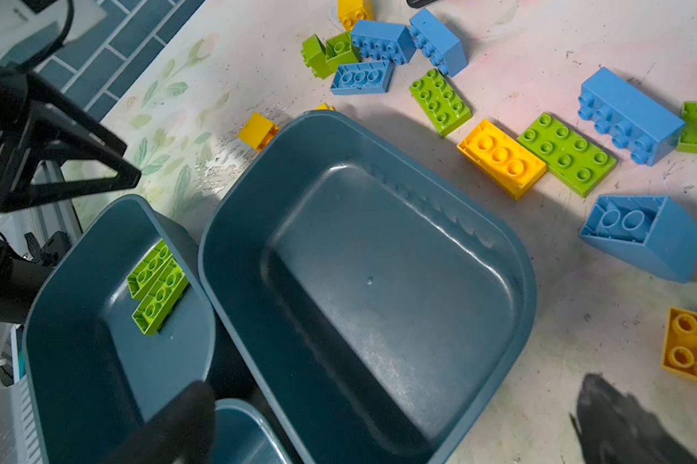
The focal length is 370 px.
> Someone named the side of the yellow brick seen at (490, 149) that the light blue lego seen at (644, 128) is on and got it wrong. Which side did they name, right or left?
Left
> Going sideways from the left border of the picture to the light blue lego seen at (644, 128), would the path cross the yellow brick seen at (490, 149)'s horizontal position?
Yes
